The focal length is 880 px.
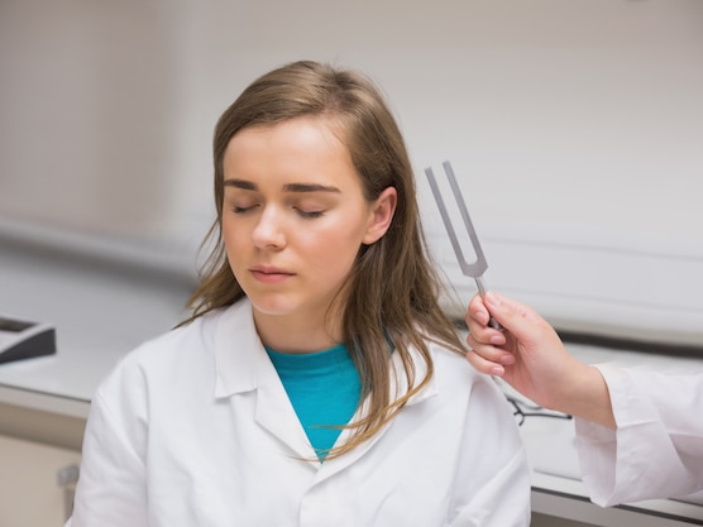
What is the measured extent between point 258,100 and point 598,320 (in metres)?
0.84

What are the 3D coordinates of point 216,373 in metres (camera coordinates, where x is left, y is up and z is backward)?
(0.17, -0.14, -1.11)

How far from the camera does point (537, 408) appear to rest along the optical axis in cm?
154

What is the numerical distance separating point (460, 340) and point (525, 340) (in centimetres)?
16

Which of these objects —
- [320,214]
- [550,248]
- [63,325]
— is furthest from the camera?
[63,325]

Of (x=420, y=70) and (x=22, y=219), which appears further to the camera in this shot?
(x=22, y=219)

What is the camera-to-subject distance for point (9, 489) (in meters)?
1.74

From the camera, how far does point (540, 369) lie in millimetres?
1097

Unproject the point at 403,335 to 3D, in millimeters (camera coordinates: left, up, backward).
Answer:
(-69, -94, -1158)

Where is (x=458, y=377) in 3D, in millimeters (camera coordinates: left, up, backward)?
(-136, -145, -1126)

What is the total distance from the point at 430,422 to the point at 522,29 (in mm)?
796

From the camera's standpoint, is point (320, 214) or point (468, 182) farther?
point (468, 182)

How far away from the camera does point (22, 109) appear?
208 centimetres

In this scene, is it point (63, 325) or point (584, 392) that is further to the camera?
point (63, 325)

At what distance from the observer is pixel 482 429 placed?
3.64 ft

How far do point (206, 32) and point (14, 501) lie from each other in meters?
1.03

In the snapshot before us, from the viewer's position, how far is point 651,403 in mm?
1152

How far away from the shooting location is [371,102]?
3.52 ft

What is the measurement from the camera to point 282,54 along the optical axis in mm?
1790

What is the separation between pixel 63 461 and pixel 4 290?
1.79ft

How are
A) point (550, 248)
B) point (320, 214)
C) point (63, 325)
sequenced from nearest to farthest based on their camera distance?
point (320, 214) → point (550, 248) → point (63, 325)

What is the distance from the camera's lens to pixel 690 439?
3.87ft

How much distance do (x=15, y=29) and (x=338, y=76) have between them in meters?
1.26
